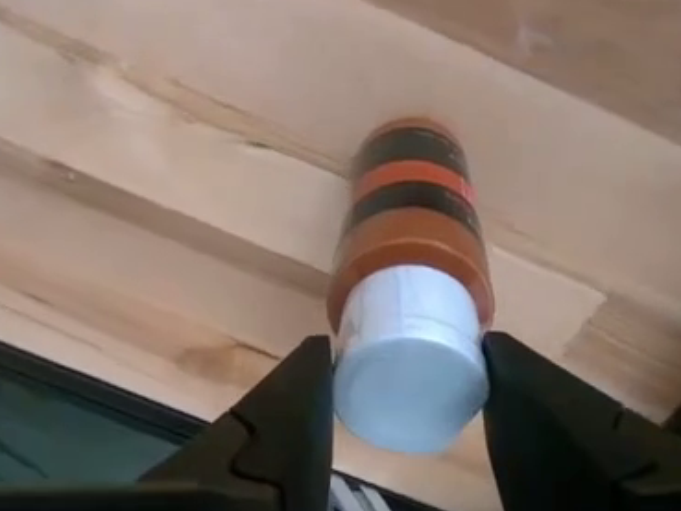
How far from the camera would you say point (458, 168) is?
14.7 centimeters

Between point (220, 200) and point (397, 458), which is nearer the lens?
Point (220, 200)

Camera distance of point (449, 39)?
16.7 centimeters

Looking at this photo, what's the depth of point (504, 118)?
17.5 centimeters

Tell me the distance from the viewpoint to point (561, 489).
6.9 centimeters

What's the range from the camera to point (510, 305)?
20.9 centimeters

